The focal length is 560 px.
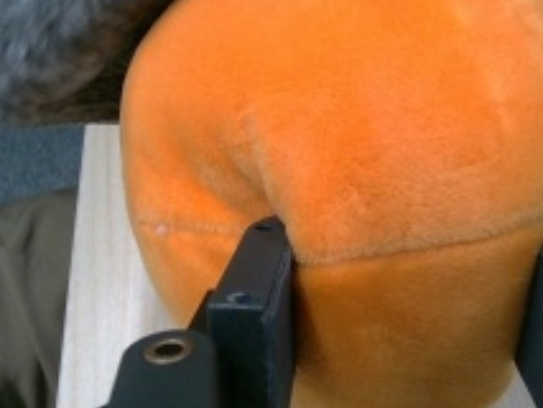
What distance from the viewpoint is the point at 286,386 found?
80 millimetres

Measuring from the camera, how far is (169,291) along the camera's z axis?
11.4cm

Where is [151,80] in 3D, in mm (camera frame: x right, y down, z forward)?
(-20, -21, 100)

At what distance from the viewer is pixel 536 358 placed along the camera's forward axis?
3.19 inches

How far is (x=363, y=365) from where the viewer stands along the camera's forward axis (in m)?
0.087

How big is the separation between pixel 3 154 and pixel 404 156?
4.149ft

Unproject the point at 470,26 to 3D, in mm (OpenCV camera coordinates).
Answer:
(29, -26, 79)

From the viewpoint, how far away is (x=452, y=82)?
77 mm

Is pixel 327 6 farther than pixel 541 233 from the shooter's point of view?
Yes

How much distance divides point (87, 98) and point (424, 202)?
0.104 meters

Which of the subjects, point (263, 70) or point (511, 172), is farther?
point (263, 70)

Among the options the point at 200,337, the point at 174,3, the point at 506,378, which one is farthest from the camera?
the point at 174,3

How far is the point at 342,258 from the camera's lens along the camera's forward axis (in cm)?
8.0

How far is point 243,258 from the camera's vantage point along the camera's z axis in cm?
8.2

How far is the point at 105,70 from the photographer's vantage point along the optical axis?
0.143m

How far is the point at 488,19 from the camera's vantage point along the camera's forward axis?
0.261 ft

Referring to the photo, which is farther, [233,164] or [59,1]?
[59,1]

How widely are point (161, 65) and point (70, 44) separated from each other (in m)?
0.042

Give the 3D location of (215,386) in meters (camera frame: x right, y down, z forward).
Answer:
(-0.006, 0.020, 0.062)

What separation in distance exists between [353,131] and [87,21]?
0.256 feet

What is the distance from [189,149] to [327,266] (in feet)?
0.105

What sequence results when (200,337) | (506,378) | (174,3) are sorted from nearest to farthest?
(200,337)
(506,378)
(174,3)
